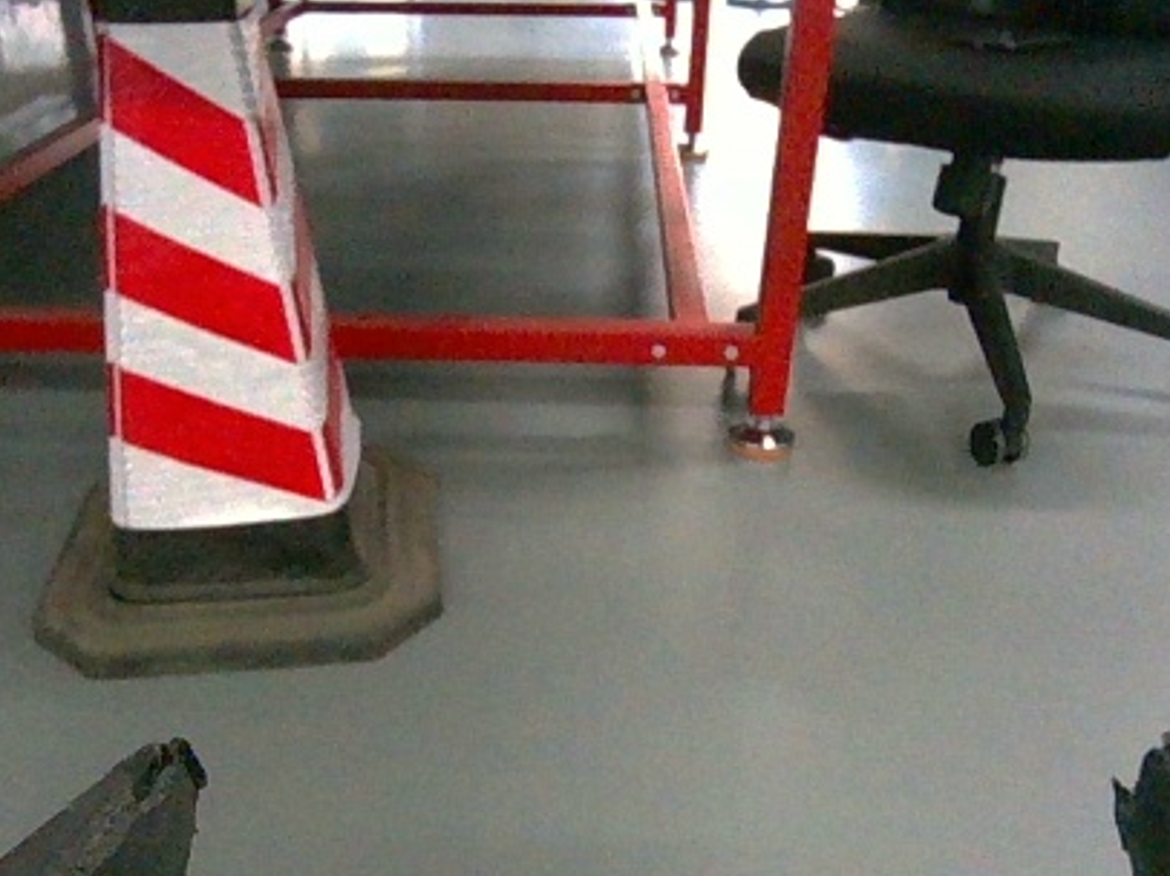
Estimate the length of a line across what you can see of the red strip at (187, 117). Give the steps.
Actual size ≈ 5.4 cm
Endpoints: (164, 154), (201, 96)
Size in the image = sqrt((201 - 164)^2 + (154 - 96)^2) = 69 px
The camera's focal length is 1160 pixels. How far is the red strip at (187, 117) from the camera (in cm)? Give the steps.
Distance = focal length * actual size / size in the image = 1160 * 5.4 / 69 = 90.8 cm
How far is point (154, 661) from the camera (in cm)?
100.7
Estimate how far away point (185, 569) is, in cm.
104.5
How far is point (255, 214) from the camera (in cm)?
93.4
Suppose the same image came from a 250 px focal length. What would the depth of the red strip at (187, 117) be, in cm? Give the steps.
Distance = focal length * actual size / size in the image = 250 * 5.4 / 69 = 19.6 cm
